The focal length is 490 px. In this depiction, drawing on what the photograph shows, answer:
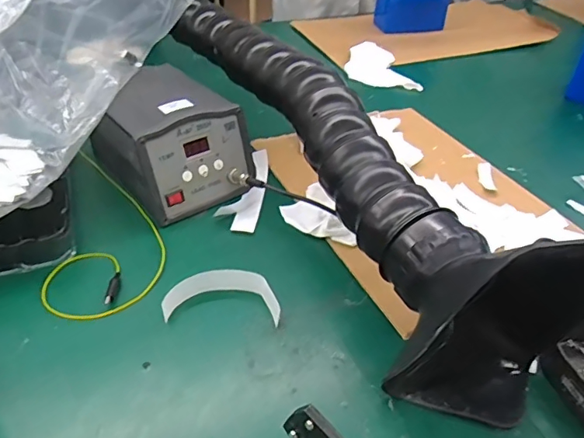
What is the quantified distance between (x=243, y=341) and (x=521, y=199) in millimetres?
375

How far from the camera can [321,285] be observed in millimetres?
472

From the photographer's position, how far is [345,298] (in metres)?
0.46

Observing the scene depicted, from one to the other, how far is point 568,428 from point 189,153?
422 mm

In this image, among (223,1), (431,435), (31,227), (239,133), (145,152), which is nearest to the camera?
(431,435)

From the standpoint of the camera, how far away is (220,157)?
54.7 cm

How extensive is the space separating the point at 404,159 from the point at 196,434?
1.355 feet

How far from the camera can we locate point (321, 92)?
49.9 centimetres

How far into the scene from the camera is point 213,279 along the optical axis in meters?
0.43

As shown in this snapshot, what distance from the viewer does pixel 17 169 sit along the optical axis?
0.47 metres

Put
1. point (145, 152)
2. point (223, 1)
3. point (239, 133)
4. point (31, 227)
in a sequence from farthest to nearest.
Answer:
point (223, 1)
point (239, 133)
point (145, 152)
point (31, 227)

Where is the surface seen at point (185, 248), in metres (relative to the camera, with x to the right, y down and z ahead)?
(-0.107, 0.029, 0.494)

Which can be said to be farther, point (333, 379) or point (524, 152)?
point (524, 152)

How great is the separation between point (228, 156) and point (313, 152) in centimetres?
11.5

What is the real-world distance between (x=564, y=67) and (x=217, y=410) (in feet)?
2.90

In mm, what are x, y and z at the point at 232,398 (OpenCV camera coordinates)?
(-45, 137, 375)

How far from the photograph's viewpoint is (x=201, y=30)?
672 millimetres

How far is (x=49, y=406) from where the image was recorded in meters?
0.37

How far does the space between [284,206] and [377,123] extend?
221mm

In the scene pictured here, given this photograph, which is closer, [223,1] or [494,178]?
[494,178]

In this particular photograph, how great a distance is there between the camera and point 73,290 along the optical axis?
0.45 metres

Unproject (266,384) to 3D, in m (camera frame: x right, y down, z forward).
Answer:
(-0.020, 0.129, 0.384)

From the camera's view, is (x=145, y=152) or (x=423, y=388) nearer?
(x=423, y=388)
